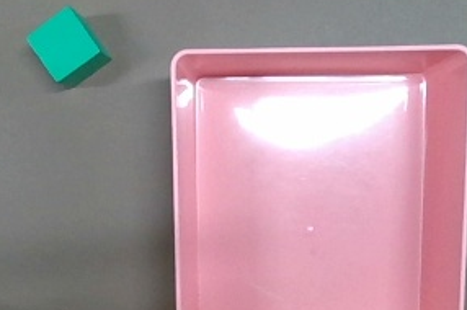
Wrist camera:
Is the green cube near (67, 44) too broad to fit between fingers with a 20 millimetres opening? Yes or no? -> Yes.
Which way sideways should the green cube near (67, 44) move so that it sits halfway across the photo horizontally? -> Right.
